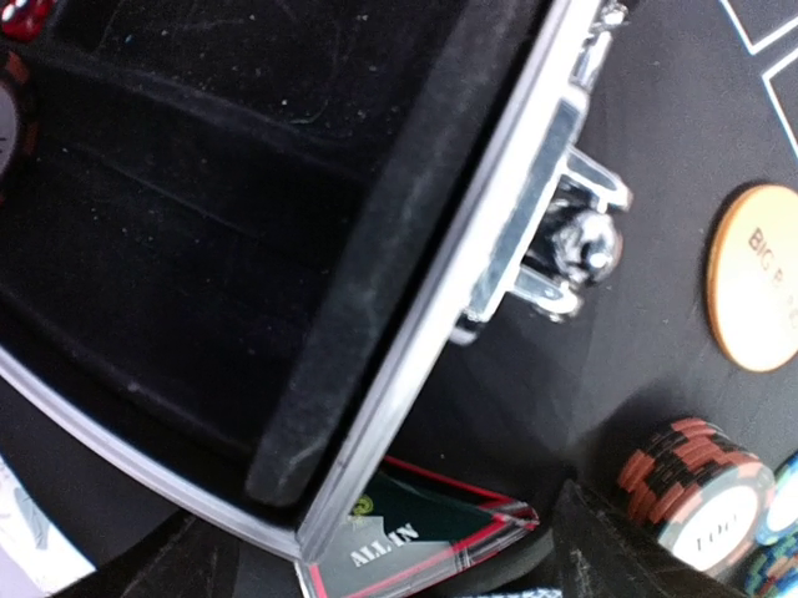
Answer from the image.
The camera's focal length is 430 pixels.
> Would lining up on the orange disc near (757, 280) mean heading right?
yes
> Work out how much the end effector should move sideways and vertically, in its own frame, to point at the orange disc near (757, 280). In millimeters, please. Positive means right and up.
89, 56
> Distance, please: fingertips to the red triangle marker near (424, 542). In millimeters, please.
18
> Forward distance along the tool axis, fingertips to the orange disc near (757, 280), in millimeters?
11
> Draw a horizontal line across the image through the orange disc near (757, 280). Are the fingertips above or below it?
below
